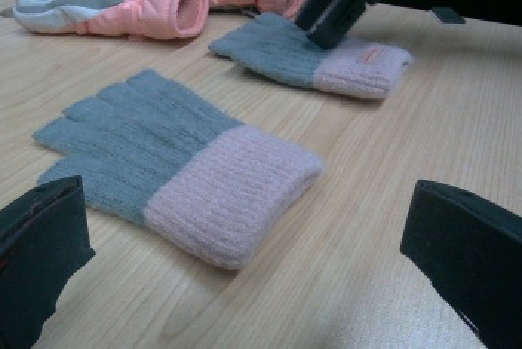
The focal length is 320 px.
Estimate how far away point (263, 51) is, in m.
0.263
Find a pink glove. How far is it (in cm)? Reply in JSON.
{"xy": [156, 18], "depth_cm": 27.7}
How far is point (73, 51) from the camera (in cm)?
29.8
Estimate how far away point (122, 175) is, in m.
0.165
